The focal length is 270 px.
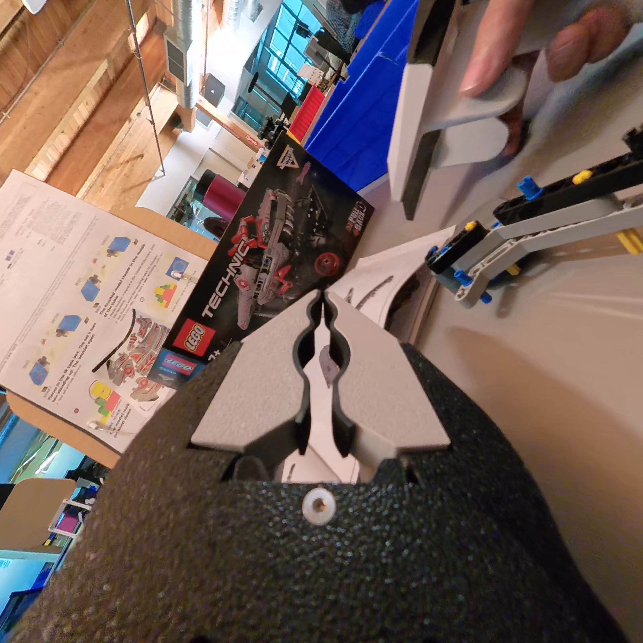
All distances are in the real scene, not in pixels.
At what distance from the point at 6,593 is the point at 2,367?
619.7 cm

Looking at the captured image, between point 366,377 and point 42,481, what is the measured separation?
204.0 centimetres

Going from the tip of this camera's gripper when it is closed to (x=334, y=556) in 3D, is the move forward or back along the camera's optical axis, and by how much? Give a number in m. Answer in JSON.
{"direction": "back", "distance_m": 0.109}

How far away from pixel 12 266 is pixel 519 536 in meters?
0.63

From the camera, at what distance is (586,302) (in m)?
0.11

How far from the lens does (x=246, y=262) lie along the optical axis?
0.29 metres

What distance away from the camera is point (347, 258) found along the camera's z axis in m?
0.34

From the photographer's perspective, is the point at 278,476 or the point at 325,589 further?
the point at 278,476

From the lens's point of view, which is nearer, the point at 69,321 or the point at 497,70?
the point at 497,70

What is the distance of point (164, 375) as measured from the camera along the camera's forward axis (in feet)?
1.00

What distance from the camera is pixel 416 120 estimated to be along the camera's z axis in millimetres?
146

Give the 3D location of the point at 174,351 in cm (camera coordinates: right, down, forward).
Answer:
(-14.4, 2.9, 26.4)

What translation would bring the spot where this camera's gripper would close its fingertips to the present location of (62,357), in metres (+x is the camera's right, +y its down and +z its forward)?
(-0.362, 0.065, 0.224)

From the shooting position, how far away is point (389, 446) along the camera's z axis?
0.06m

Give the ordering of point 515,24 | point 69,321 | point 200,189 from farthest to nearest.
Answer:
point 200,189 > point 69,321 > point 515,24

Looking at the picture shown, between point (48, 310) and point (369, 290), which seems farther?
point (48, 310)

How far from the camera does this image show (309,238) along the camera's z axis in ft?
1.03

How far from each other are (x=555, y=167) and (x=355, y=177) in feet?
0.97

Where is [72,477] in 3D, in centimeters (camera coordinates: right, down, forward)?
(-185.2, 116.0, 200.7)

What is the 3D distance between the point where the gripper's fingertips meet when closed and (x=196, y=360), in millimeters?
183

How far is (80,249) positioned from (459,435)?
1.741 ft

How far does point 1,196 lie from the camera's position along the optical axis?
0.44 meters

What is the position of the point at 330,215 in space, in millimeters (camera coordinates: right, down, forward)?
(10, -127, 323)

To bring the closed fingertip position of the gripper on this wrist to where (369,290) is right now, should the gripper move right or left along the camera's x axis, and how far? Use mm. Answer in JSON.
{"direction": "right", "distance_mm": 36}

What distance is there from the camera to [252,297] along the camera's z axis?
11.43 inches

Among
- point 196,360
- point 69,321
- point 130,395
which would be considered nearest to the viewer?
point 196,360

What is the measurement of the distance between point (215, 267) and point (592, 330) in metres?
0.28
